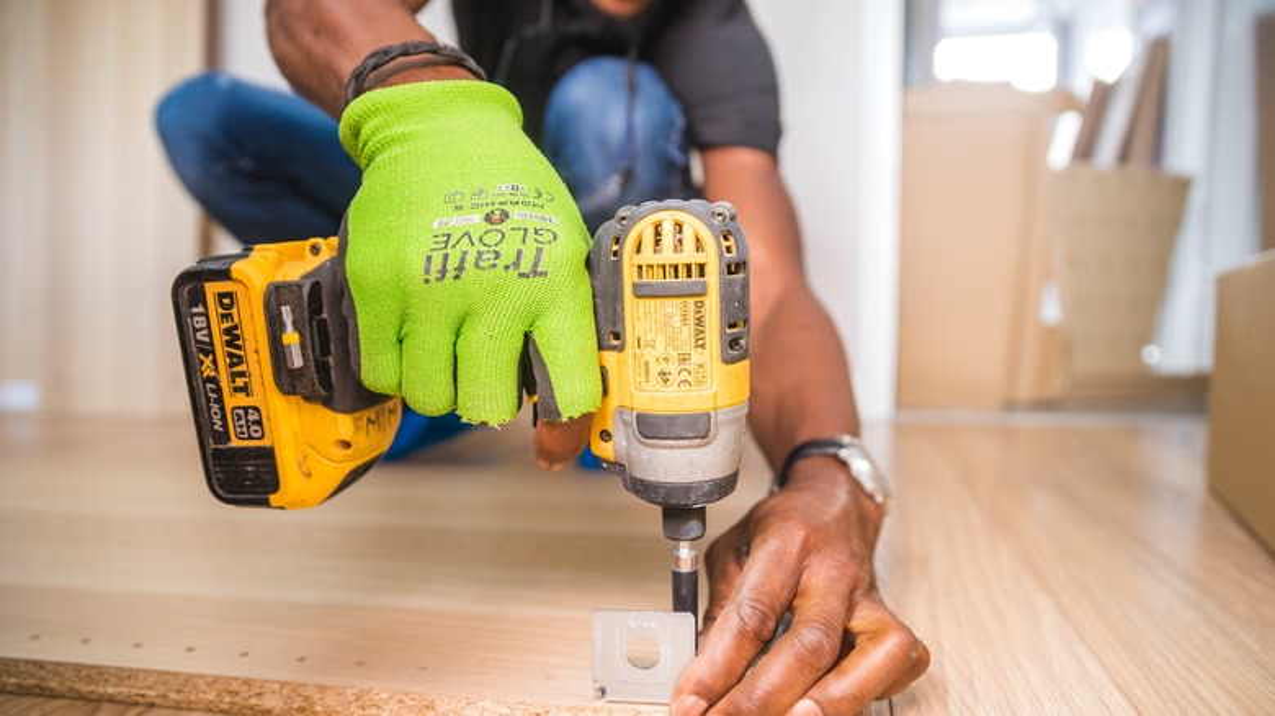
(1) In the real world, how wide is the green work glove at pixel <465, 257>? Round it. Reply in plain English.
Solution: About 11 centimeters.
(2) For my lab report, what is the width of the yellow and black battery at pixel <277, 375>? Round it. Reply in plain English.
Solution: That'd be about 8 centimeters.
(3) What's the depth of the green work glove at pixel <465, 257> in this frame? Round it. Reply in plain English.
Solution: About 44 centimeters.
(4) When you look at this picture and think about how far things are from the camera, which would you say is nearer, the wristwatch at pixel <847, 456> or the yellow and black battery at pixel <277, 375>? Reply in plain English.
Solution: The yellow and black battery, it seems.
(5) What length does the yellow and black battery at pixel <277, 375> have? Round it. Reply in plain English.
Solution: Approximately 13 centimeters.
